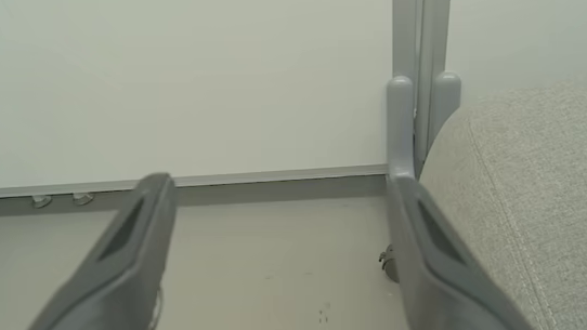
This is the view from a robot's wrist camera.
the spot at column 431, row 109 distance from lens: 823 mm
the spot at column 351, row 322 z distance from camera: 729 mm
sensor-to-spot at column 55, row 108 distance: 846 mm
est. distance the spot at column 245, row 148 to the spot at column 542, row 13: 480 mm
